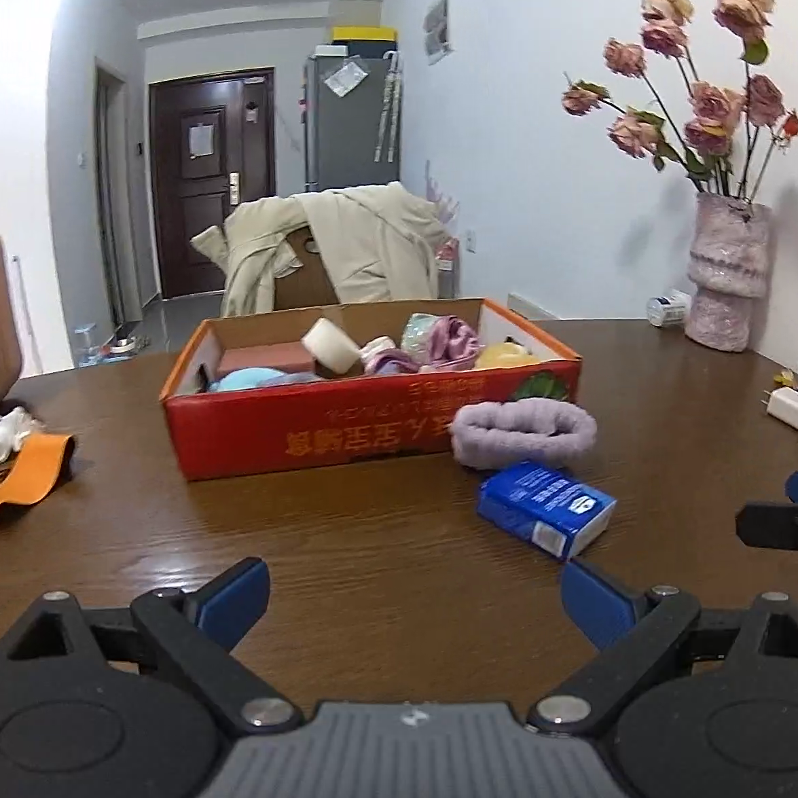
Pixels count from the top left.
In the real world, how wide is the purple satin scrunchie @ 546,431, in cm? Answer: 4 centimeters
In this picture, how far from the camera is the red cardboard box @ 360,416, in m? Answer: 0.36 meters
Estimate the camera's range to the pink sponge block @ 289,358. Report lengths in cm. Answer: 49 centimeters
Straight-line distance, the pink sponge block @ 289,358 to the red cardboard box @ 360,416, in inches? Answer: 7 inches
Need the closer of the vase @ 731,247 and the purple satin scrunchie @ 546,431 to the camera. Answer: the purple satin scrunchie
